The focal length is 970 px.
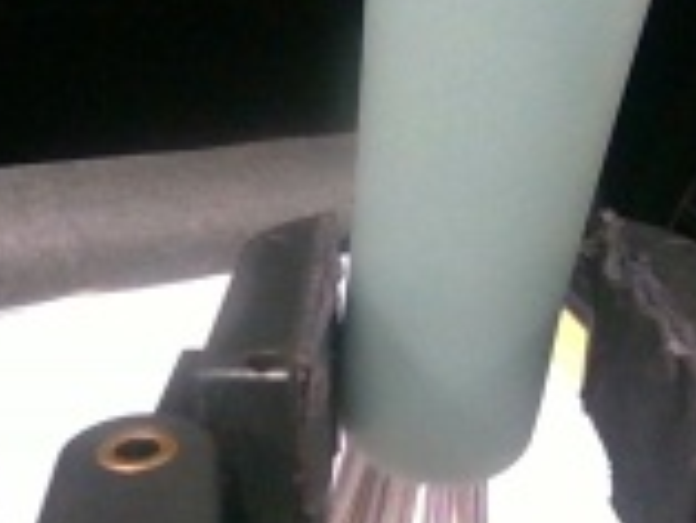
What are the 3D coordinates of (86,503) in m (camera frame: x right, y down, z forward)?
(-0.018, 0.016, 0.066)

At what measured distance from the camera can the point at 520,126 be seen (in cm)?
7.7

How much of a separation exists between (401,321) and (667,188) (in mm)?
1568

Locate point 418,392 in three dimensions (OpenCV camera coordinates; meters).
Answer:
(0.007, 0.013, 0.094)

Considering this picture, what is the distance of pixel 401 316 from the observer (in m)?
0.090

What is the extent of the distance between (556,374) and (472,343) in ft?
1.476

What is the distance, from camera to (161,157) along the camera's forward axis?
146.4 centimetres

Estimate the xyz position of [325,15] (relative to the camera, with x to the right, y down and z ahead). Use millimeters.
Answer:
(-32, -367, 1438)

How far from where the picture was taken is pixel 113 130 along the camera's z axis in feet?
4.555

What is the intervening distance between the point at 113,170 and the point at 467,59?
1.397 metres

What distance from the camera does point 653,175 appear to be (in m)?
1.573

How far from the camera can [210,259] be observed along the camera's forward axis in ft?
4.272

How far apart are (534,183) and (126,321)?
0.434 m

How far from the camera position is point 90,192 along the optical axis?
136.7 cm

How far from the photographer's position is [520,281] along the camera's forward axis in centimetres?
8.7

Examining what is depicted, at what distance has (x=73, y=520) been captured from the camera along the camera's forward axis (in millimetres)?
64

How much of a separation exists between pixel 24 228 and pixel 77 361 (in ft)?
2.871

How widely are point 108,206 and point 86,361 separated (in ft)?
3.008
